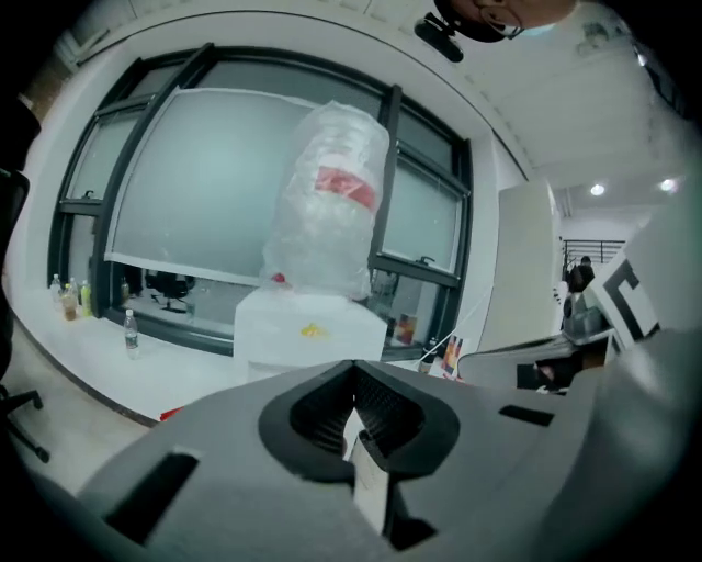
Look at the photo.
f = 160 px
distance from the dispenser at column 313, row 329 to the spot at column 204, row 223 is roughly 86 centimeters
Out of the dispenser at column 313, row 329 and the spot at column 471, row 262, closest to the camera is the dispenser at column 313, row 329.
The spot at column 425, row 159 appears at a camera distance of 98 centimeters.
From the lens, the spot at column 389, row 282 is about 121 centimeters away.
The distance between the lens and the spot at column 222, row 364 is 62 centimeters.
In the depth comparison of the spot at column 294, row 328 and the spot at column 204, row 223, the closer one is the spot at column 294, row 328.
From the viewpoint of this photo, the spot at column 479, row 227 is 114 centimeters away.
